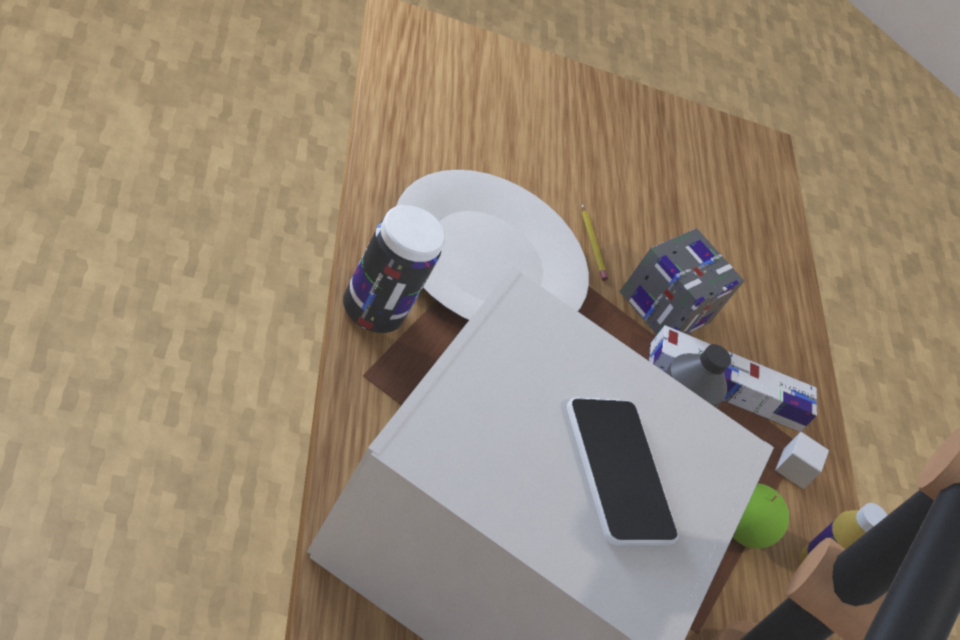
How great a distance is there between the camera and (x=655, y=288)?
1.632 metres

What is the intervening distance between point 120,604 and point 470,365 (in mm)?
1167

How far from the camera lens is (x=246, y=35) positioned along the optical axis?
3.164 metres

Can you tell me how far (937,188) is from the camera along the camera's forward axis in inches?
152.92

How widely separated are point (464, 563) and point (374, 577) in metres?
0.110

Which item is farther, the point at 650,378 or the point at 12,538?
the point at 12,538

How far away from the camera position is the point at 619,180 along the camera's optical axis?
5.943 feet

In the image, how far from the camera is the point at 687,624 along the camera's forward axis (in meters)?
1.179

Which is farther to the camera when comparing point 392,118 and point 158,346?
point 158,346

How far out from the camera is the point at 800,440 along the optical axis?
1580mm

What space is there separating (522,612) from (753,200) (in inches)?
34.68

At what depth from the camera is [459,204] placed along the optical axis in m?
1.653

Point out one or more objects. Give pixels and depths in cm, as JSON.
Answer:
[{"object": "plate", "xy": [495, 239], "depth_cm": 164.3}, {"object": "cube", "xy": [802, 460], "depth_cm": 156.4}]

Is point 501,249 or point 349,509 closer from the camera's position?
point 349,509

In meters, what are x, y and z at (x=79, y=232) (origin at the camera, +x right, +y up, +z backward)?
(-0.753, 0.165, -2.634)

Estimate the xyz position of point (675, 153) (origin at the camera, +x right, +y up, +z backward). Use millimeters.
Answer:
(264, 225, -1895)

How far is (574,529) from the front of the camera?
47.10 inches

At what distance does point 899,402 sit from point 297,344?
145.0 cm
